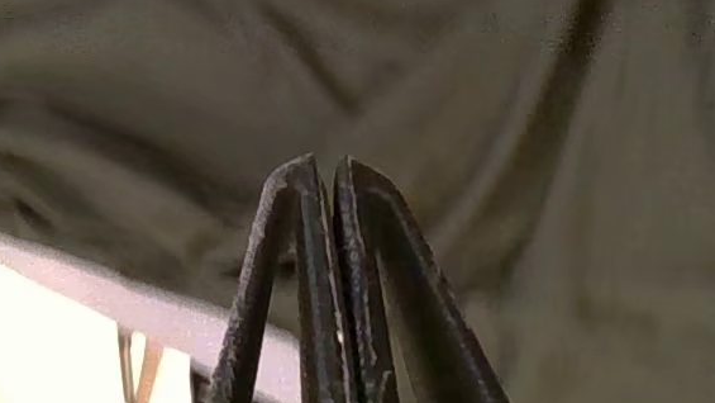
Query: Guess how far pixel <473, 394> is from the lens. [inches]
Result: Approx. 3 inches.
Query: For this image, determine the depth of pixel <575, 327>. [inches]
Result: Approx. 12 inches.
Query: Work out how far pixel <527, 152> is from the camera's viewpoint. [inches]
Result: Approx. 11 inches.
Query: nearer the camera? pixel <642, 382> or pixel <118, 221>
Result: Pixel <642, 382>.
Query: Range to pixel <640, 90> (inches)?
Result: Approx. 10 inches.
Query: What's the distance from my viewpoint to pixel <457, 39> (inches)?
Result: Approx. 11 inches.
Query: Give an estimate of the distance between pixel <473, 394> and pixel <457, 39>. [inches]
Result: Approx. 8 inches.
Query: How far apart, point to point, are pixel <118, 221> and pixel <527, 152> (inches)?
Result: Approx. 8 inches.
